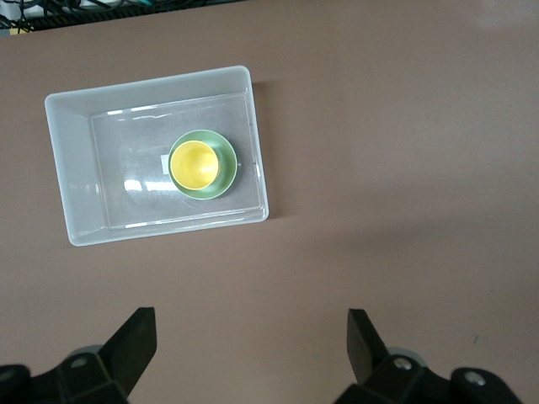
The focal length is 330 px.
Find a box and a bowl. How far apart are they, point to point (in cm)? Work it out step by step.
Box: pixel (77, 168), depth ≈ 55.2 cm
Bowl: pixel (226, 171), depth ≈ 55.4 cm
Difference in the image plane ≈ 25.5 cm
Depth difference = 55.4 − 55.2 = 0.2 cm
Total distance = √(difference in the image plane² + depth difference²) = √(25.5² + 0.2²) = 25.5 cm
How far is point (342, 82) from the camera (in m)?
0.588
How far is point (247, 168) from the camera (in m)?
0.601
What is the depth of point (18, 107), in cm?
59.4
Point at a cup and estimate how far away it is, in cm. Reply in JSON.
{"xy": [194, 164], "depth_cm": 53.9}
